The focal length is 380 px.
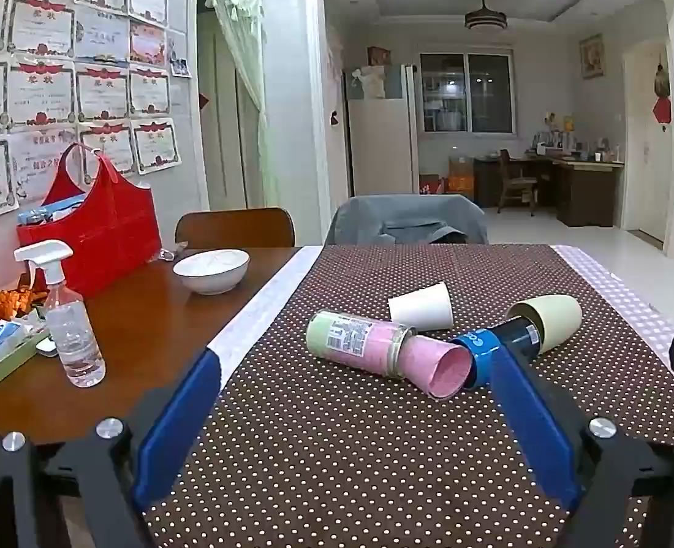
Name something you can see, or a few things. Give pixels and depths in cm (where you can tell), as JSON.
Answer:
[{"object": "white paper cup", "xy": [421, 308], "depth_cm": 52.7}, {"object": "blue-black can", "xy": [497, 342]}, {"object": "brown dotted tablecloth", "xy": [350, 480], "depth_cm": 30.9}, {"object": "white bowl", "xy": [212, 270]}, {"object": "pink cup", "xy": [439, 366], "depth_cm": 40.7}, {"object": "red basket", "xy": [95, 230], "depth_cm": 77.9}]

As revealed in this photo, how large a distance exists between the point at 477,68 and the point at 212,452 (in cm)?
537.1

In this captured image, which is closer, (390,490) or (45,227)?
(390,490)

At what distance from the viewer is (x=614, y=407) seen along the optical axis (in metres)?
0.33

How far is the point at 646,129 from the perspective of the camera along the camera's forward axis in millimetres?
2772

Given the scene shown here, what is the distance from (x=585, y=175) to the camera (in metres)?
3.27

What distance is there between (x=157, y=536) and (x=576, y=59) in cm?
567.5

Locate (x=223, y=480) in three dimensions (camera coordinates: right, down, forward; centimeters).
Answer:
(-10.9, 19.8, 31.2)

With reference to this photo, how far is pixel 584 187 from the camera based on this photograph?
3.31 meters

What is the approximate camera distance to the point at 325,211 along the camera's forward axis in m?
2.63

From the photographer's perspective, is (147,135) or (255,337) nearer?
(255,337)

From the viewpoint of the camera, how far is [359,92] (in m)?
3.67

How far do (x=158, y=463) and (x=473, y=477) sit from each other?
12.17 inches

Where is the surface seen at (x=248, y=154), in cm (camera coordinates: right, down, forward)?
(-60.8, -80.6, 243.2)

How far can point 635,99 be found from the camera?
271.5 centimetres

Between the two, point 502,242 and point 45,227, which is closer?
point 45,227

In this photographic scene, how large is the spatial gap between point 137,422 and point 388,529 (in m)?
0.26

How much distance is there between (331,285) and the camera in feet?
2.47
